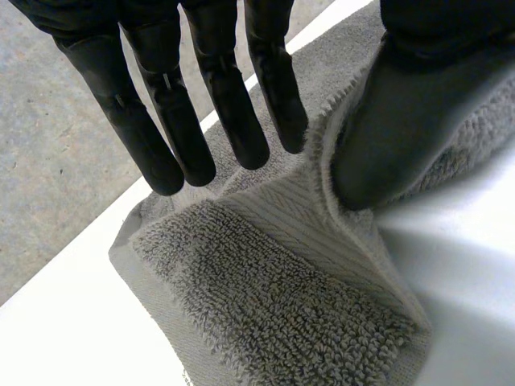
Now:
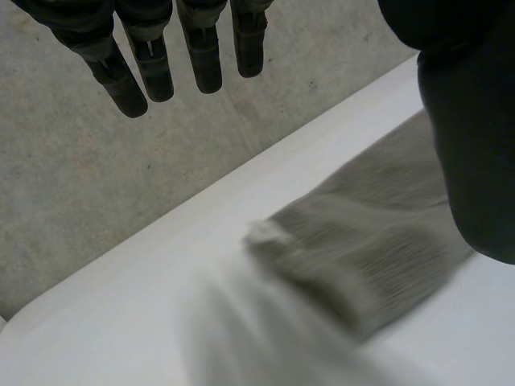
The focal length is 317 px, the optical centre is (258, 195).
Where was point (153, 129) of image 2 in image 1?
[55, 128]
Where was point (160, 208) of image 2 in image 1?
[87, 214]
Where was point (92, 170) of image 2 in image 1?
out of view
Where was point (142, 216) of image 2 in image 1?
[68, 227]
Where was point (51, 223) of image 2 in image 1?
out of view
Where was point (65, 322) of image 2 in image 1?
out of view
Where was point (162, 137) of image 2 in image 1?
[68, 135]
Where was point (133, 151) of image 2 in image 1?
[37, 157]
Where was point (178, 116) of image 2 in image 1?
[81, 107]
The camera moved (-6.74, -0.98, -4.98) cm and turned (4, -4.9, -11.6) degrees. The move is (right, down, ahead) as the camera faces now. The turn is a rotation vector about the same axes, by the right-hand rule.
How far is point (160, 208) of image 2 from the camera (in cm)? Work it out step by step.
In image 1: (87, 214)
Lens distortion: small
Without the rotation = (87, 214) rotated by (-4, 4.9, 11.6) degrees = (117, 204)
Parallax in x = 117 − 160 = -43 px
Pixels from centre = 117 − 258 = -141 px
Depth = (focal length × move right − pixels from centre × move ahead) ÷ parallax = (317 × (-6.74) − (-141) × (-4.98)) ÷ (-43) = (-2136.58 − 702.18) ÷ (-43) = -2838.76 ÷ (-43) = 66.0 cm
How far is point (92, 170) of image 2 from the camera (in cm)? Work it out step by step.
In image 1: out of view, so can't triangulate
Estimated depth ≈ 58.9 cm
